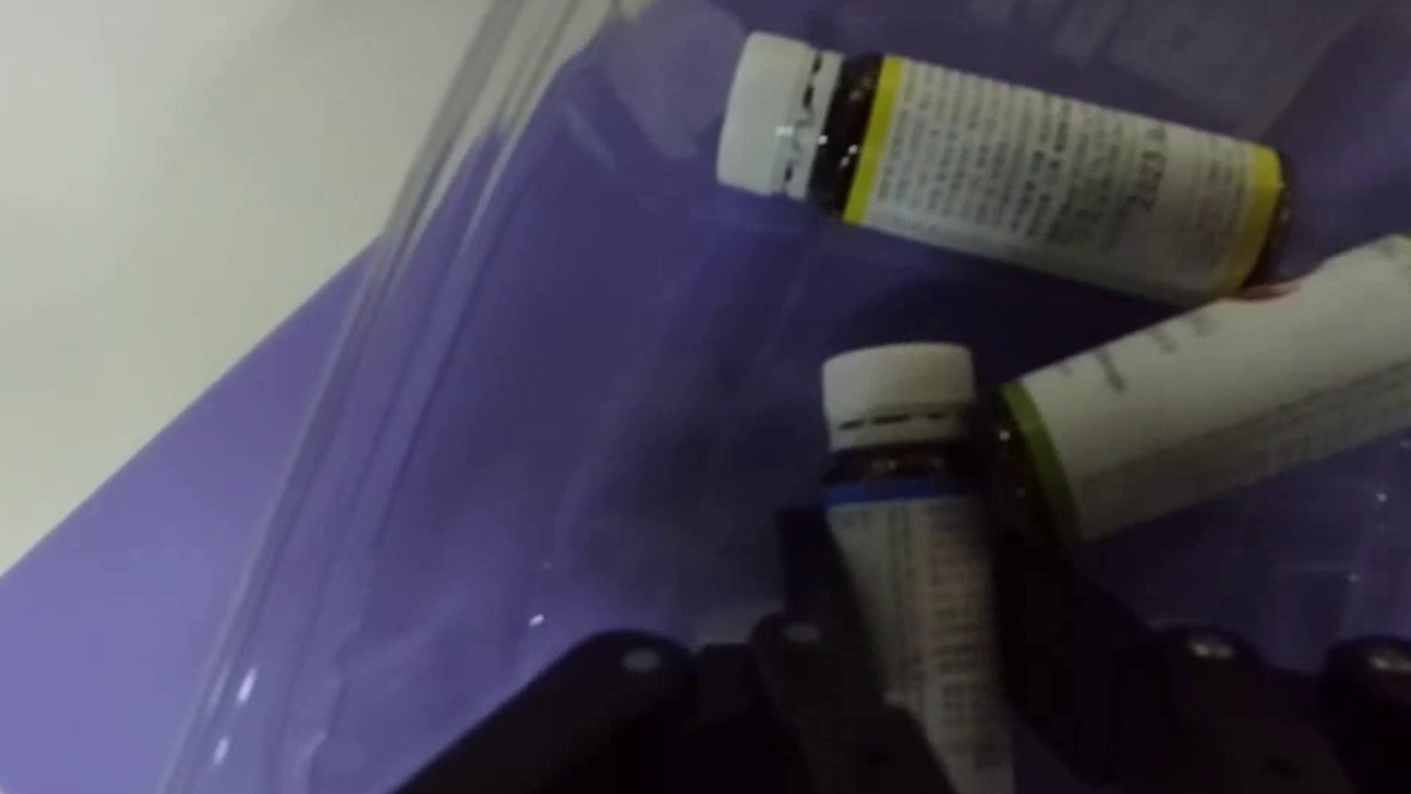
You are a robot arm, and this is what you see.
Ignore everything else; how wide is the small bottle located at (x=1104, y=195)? Maybe 0.9 in.
